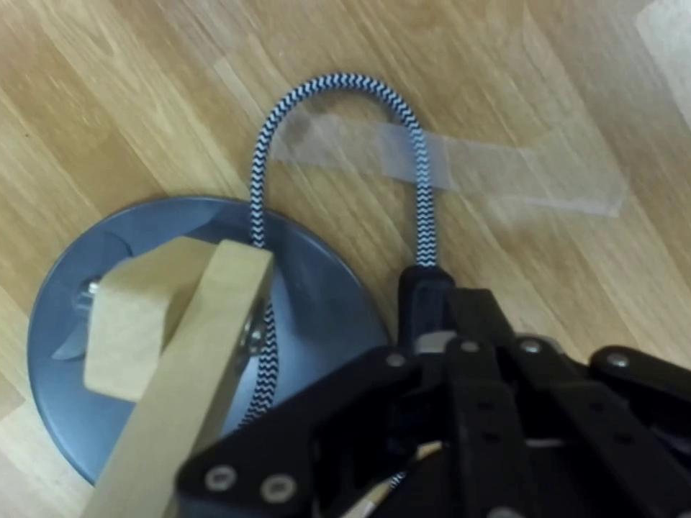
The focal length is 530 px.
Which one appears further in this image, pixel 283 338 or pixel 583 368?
pixel 283 338

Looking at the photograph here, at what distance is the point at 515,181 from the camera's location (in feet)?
0.619

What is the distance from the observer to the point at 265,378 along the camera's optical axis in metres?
0.191

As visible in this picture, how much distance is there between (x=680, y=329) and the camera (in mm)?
196

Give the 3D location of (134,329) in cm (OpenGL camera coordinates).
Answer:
(-4.7, -1.6, -12.1)

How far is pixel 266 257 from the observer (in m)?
0.147

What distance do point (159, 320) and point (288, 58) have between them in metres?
0.108

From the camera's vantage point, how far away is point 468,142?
187mm

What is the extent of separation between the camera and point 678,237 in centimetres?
18.8

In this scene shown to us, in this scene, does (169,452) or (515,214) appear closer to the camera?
(169,452)

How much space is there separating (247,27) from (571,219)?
13.4cm

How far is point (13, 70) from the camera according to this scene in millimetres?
194

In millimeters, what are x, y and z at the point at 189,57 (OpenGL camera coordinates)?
(-54, 70, -188)

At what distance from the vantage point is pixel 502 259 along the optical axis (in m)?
0.196

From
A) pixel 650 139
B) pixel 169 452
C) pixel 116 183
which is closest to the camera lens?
pixel 169 452

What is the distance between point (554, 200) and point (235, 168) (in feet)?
0.385

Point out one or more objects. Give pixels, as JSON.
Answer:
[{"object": "black cord switch", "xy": [423, 301]}, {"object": "patterned cord", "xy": [340, 79]}]

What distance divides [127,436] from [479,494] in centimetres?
7.6
